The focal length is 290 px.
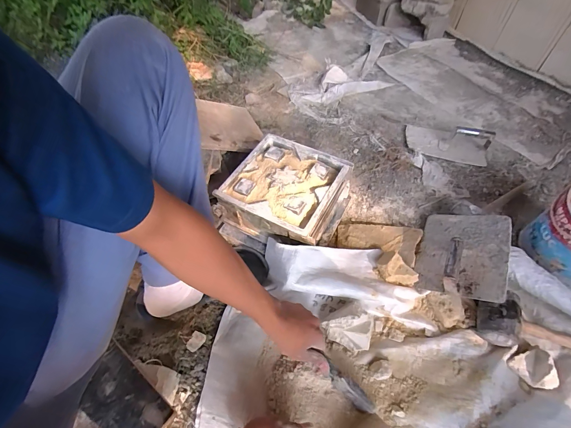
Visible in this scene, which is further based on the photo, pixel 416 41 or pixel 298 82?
pixel 416 41

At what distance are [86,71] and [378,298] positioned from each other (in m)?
0.588

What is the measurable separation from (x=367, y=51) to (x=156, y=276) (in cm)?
118.3

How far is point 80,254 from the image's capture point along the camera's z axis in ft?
1.156

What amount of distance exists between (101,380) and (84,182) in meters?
0.343

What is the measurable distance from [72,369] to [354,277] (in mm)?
480

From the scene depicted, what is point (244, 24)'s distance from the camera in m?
1.341

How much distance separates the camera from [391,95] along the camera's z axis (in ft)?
3.501

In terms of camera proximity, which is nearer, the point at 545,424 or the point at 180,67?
the point at 180,67

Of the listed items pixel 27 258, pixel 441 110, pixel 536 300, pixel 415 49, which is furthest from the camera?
pixel 415 49

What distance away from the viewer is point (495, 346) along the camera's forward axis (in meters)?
0.570

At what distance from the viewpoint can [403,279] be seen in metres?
0.605

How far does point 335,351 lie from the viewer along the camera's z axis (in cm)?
56.3

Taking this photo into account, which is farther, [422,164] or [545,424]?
[422,164]

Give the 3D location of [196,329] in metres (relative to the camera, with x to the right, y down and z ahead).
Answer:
(-0.178, 0.232, 0.591)

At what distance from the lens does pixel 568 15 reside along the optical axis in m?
1.053

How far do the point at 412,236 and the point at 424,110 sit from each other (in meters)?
0.554

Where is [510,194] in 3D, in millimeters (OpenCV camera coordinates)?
(589, -51, 768)

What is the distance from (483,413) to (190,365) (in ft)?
1.716

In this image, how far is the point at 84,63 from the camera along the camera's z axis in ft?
1.140

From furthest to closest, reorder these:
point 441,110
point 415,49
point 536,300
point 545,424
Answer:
point 415,49 → point 441,110 → point 536,300 → point 545,424

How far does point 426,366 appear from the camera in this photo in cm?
55.7

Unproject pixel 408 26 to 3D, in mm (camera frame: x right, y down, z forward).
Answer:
(566, -859, 1347)
